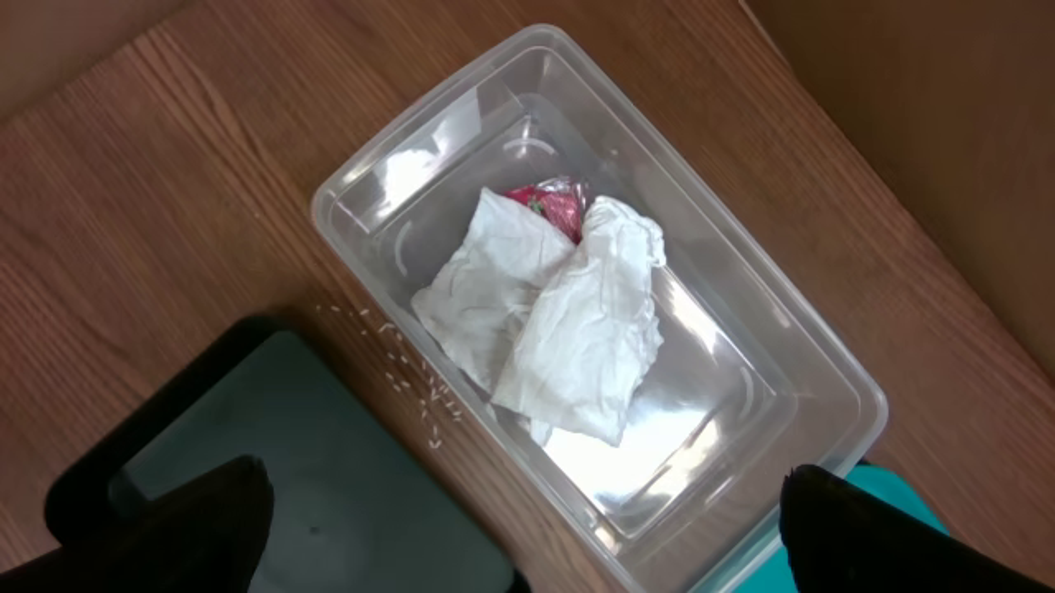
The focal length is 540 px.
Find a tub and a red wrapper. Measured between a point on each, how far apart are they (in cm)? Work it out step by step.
Tub: at (419, 140), depth ≈ 32.2 cm
Red wrapper: at (553, 200), depth ≈ 38.7 cm
Difference across the image ≈ 8.6 cm
Depth difference = 38.7 - 32.2 = 6.5 cm
Straight-line distance = sqrt(difference across the image^2 + depth difference^2) = sqrt(8.6^2 + 6.5^2) = 10.8 cm
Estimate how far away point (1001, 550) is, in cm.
41.4
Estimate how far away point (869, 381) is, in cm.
30.8
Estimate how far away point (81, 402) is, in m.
0.368
